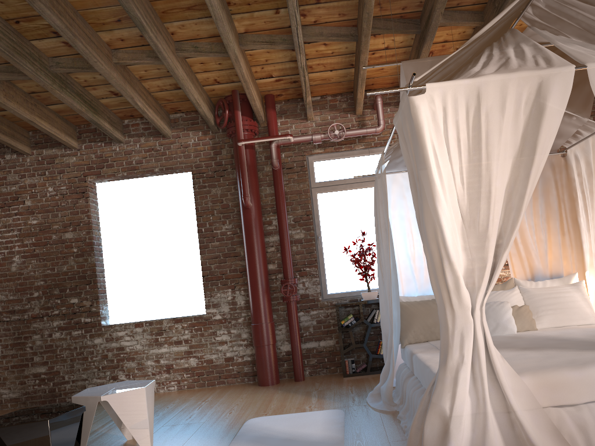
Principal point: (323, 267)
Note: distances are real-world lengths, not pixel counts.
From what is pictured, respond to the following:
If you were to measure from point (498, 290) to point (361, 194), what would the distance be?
2207mm

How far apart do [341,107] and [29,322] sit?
182 inches

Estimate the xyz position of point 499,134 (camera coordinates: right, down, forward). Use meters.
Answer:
(0.91, -0.69, 2.66)

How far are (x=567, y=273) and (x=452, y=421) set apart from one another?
2.93 m

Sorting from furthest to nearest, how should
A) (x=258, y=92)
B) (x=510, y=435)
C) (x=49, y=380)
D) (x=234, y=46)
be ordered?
(x=49, y=380) → (x=258, y=92) → (x=234, y=46) → (x=510, y=435)

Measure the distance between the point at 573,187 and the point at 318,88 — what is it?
3.01 metres

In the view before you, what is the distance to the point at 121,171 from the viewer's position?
630cm

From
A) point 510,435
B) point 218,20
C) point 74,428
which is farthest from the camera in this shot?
point 218,20

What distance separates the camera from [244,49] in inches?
186

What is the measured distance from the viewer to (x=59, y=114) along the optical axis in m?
5.93

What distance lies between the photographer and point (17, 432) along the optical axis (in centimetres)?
302

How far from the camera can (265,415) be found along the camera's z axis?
4.54 m

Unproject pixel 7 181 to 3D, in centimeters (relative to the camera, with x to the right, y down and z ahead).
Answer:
(-390, -106, 634)

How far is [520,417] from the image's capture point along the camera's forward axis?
2.56m

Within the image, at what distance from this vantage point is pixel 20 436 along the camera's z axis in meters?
3.02

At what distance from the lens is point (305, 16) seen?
4.51 m

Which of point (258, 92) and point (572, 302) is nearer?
point (572, 302)

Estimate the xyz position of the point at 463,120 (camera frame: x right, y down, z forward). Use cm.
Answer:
(74, -77, 270)

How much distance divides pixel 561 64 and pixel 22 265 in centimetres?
622

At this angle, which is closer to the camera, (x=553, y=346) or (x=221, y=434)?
(x=553, y=346)

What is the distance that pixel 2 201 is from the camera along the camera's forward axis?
20.8 feet

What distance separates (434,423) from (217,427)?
7.42ft

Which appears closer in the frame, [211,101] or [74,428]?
[74,428]
